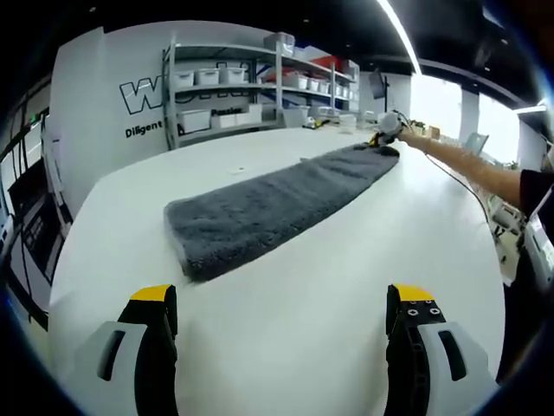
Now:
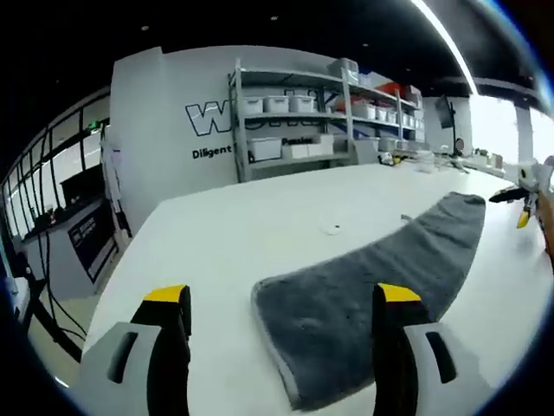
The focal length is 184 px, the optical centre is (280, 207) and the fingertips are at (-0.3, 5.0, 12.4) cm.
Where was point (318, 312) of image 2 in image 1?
[210, 214]
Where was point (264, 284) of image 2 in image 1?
[173, 203]
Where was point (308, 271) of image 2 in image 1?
[207, 194]
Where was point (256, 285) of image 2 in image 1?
[167, 205]
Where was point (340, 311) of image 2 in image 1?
[226, 212]
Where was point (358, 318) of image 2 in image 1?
[241, 216]
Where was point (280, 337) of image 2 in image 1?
[179, 230]
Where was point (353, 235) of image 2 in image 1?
[253, 172]
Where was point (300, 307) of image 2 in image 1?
[197, 213]
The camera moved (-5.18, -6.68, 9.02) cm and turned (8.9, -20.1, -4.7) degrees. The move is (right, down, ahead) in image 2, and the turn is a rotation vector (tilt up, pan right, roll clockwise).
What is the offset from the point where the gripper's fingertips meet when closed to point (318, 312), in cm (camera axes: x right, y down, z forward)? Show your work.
Same point in image 1: (210, 214)
Lens distortion: too large to triangulate
Estimated depth ≈ 17.1 cm
Right of the camera ≈ 4.1 cm
Down from the camera ≈ 11.1 cm
From the fingertips = (right, down, depth) − fingertips = (4.1, 11.1, 17.1) − (-0.3, 5.0, 12.4) = (4.4, 6.1, 4.7) cm
Between the fingers? no
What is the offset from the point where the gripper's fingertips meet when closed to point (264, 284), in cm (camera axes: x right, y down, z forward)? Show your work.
Same point in image 1: (173, 203)
Lens distortion: too large to triangulate
Estimated depth ≈ 22.2 cm
Right of the camera ≈ -2.0 cm
Down from the camera ≈ 9.8 cm
From the fingertips = (right, down, depth) − fingertips = (-2.0, 9.8, 22.2) − (-0.3, 5.0, 12.4) = (-1.7, 4.8, 9.8) cm
Between the fingers? no
